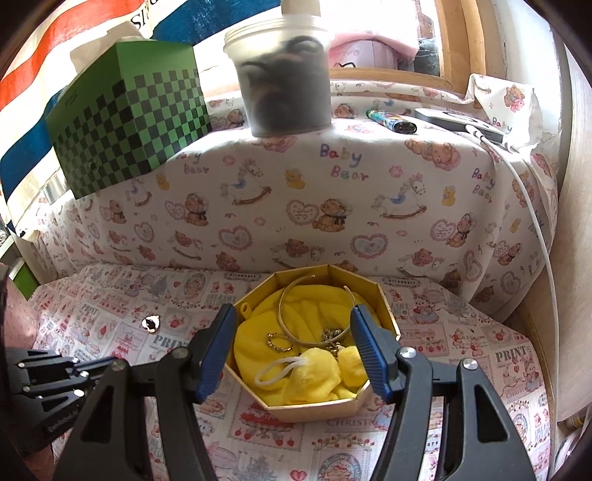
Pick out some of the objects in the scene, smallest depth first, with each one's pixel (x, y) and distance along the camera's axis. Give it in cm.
1. yellow drawstring pouch: [300, 374], 11.1 cm
2. white electronic device: [453, 122], 14.5 cm
3. colorful lighter: [397, 124], 14.7 cm
4. yellow octagonal box: [371, 291], 16.7 cm

